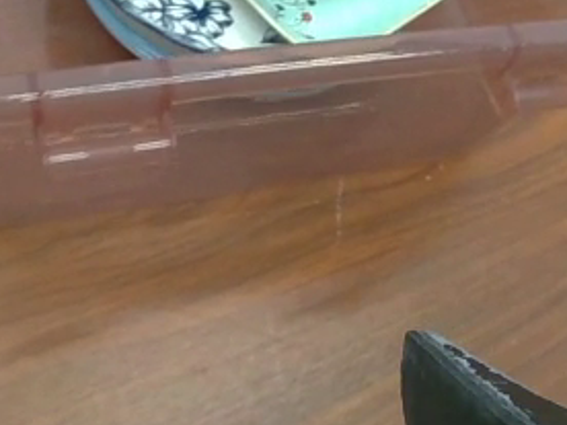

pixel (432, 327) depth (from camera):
42.6 cm.
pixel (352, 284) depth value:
42.4 cm.
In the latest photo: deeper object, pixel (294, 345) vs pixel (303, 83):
Pixel (294, 345).
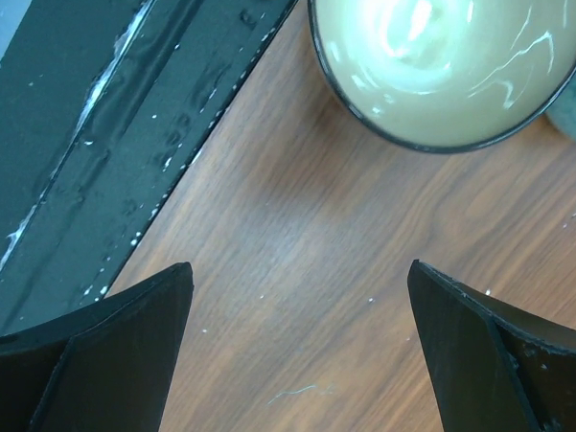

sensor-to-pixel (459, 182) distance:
24.7 cm.
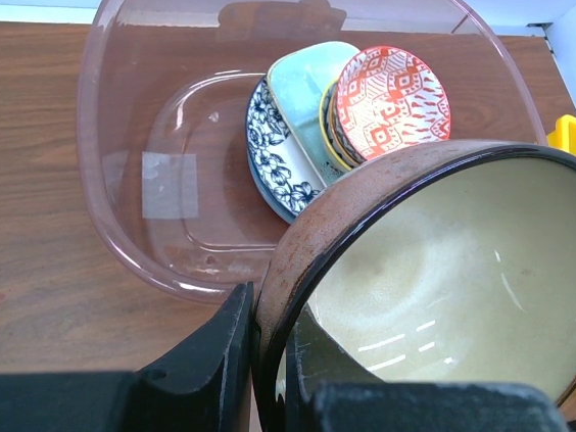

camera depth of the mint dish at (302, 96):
43.5 cm.
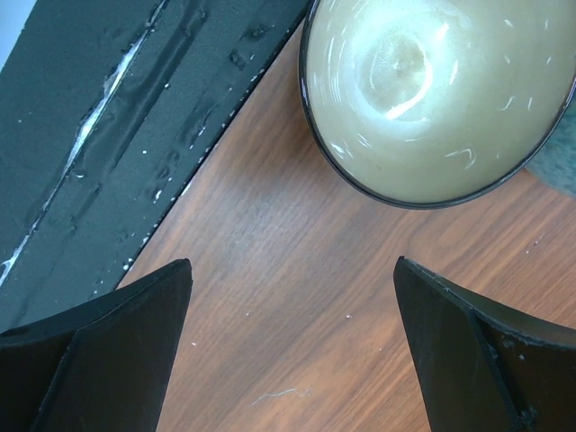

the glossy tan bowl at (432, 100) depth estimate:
20.7 cm.
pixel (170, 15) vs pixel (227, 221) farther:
Pixel (227, 221).
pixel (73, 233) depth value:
22.6 cm.
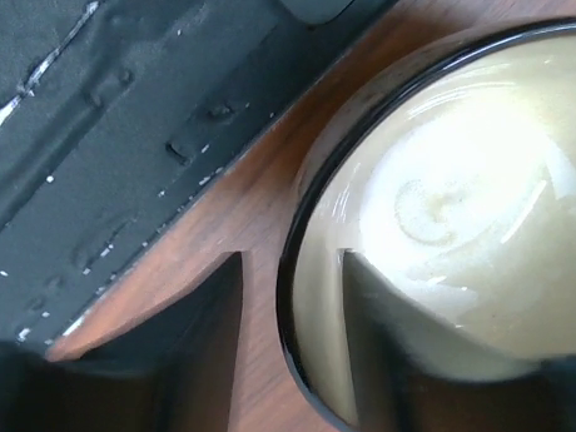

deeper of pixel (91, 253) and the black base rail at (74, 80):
Pixel (91, 253).
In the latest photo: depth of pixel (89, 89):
14.7 cm.
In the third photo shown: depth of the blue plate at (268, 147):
41.9 cm.
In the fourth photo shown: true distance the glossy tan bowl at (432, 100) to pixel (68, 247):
24.6 cm.
